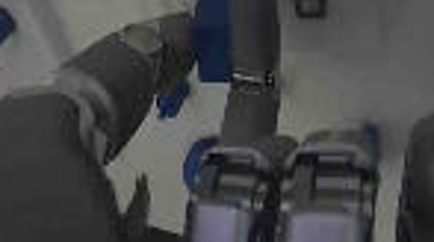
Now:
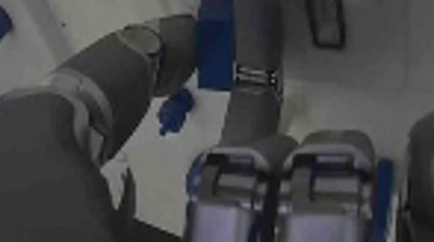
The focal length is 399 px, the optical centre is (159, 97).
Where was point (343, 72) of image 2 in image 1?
[325, 39]
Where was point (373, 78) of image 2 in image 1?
[353, 42]
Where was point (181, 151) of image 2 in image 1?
[178, 137]
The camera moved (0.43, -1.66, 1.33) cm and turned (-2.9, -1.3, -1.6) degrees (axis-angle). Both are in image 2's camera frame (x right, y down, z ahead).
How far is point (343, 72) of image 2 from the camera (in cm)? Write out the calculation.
In image 1: (325, 39)
Lens distortion: too large to triangulate
Estimated depth: about 13.2 cm
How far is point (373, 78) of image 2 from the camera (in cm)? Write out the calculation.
In image 1: (353, 42)
Lens distortion: too large to triangulate
Estimated depth: about 12.6 cm
